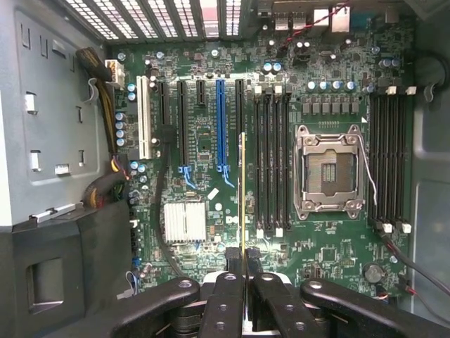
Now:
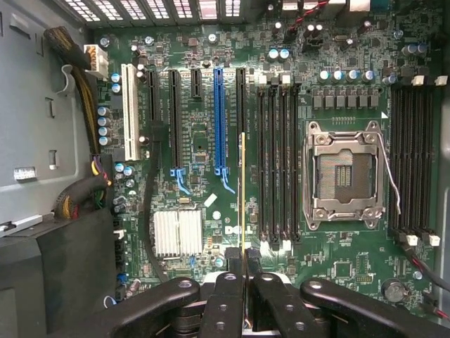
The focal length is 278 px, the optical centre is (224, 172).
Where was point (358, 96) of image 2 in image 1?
[341, 104]
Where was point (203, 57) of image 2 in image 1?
[207, 69]
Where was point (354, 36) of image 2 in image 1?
[337, 51]
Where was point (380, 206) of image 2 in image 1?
[361, 199]
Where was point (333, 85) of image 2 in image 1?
[320, 94]
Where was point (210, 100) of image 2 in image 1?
[213, 107]
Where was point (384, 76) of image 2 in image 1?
[363, 86]
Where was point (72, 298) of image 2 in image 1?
[100, 271]
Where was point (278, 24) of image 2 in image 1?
[271, 42]
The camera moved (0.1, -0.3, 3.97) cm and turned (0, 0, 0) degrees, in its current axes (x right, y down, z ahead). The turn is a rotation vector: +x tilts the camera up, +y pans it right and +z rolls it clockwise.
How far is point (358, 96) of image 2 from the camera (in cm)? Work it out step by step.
In image 1: (341, 104)
Lens distortion: small
With the camera's turn undone = (341, 104) rotated by (0, 0, 0) degrees = (341, 104)
Parallax in x = 341 - 358 = -17 px
Pixels from centre = 341 - 224 = 117 px
Depth = (focal length * move right - pixels from centre * move ahead) / parallax = (278 * 0.1 - 117 * 3.97) / (-17) = (27.8 - 464.49) / (-17) = -436.69 / (-17) = 25.7 cm
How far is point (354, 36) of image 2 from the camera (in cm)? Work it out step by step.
In image 1: (337, 51)
Lens distortion: small
With the camera's turn undone = (337, 51) rotated by (0, 0, 0) degrees = (337, 51)
Parallax in x = 337 - 354 = -17 px
Pixels from centre = 337 - 224 = 113 px
Depth = (focal length * move right - pixels from centre * move ahead) / parallax = (278 * 0.1 - 113 * 3.97) / (-17) = (27.8 - 448.61) / (-17) = -420.81 / (-17) = 24.8 cm
